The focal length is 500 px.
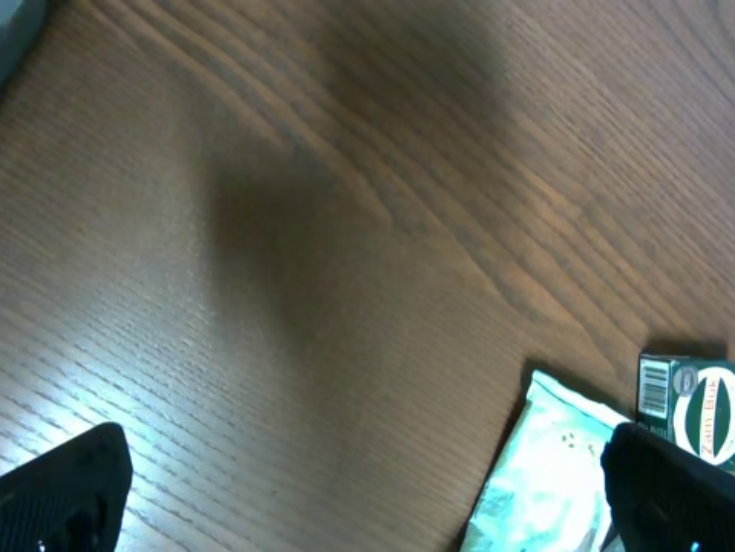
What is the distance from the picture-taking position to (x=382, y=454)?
0.246 meters

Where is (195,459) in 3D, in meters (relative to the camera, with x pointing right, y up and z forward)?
(-0.077, -0.082, 0.221)

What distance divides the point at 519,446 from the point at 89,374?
0.671ft

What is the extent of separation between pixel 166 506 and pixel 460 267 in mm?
178

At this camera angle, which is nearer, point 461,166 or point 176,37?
point 176,37

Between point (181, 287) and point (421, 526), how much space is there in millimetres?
168

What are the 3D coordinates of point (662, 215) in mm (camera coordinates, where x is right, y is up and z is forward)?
(176, 36, 296)

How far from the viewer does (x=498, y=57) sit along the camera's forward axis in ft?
0.869

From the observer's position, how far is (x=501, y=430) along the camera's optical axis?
265 mm

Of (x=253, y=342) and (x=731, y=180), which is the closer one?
(x=253, y=342)

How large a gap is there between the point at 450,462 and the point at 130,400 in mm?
158

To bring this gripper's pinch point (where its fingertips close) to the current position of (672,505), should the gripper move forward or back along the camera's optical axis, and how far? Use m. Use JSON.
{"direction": "back", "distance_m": 0.022}

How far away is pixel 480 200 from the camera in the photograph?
26.2cm

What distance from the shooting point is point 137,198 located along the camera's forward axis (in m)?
0.214

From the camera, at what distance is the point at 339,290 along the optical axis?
24.0 centimetres

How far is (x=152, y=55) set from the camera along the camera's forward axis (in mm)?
216

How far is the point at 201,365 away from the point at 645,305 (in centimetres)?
24.9

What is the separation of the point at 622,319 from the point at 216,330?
22.5 centimetres

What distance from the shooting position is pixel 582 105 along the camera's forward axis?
280 millimetres

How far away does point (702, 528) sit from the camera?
2.62 inches

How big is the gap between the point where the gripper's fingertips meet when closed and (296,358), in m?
0.142

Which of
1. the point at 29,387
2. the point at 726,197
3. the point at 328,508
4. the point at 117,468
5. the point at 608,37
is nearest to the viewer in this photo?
the point at 117,468

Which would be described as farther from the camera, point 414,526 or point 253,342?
point 414,526

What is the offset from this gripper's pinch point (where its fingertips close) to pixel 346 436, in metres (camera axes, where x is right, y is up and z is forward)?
(-0.008, -0.044, 0.146)

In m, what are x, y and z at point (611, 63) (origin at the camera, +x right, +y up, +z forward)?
(0.140, 0.122, 0.286)

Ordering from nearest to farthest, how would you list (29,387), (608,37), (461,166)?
(29,387) → (461,166) → (608,37)

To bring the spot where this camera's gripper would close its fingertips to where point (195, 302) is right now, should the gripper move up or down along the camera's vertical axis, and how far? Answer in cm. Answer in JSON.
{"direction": "up", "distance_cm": 2.2}
